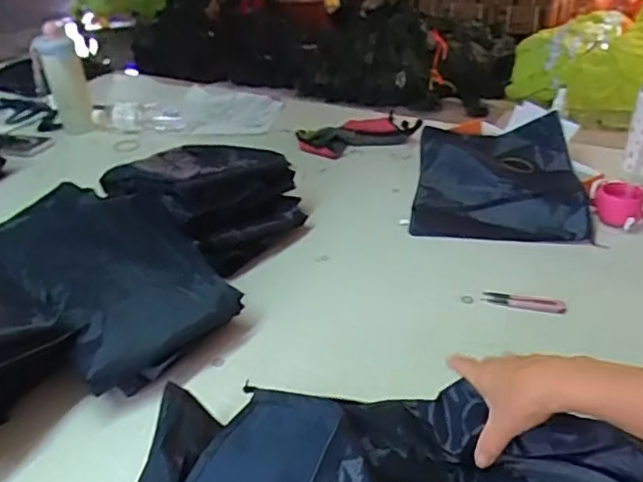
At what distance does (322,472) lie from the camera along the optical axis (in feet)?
1.566

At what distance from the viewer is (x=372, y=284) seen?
839mm

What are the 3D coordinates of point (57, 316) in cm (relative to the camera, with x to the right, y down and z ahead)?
(-28.8, 8.2, 64.8)

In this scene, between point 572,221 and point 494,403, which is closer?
point 494,403

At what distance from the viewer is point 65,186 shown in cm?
91.9

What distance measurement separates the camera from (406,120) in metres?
1.202

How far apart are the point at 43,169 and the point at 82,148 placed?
0.340 feet

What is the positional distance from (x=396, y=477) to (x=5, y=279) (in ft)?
1.657

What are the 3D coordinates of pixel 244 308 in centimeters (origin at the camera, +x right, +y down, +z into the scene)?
(-9.5, 8.3, 71.7)

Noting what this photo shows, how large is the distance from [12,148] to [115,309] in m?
0.802

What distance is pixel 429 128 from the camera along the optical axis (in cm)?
116.8

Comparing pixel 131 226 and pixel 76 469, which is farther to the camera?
pixel 131 226

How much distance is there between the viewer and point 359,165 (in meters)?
1.150

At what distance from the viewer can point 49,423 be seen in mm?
619

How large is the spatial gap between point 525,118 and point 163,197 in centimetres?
68.1

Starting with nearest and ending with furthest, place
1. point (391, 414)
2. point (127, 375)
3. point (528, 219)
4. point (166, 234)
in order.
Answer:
point (391, 414) < point (127, 375) < point (166, 234) < point (528, 219)

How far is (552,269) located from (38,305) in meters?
0.695

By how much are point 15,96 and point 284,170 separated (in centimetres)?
99.4

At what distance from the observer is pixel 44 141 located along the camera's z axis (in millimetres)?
1310

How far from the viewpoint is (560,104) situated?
1114mm

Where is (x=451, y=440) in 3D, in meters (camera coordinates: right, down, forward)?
(0.118, 0.180, 0.514)

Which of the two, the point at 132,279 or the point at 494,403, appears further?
the point at 132,279

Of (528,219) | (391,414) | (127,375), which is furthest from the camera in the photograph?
(528,219)
